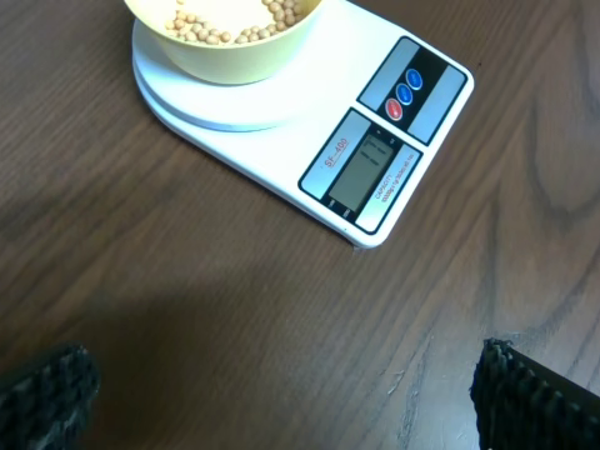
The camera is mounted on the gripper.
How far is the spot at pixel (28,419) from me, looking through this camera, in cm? About 7.5 cm from the camera.
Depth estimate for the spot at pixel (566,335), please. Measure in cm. It's 24.0 cm away.
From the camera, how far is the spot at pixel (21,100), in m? 0.279 m or so.
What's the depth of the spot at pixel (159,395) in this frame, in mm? 218 mm or so.
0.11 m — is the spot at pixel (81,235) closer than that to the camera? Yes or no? No.
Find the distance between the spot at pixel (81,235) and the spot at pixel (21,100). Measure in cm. Looks like 11.7 cm.
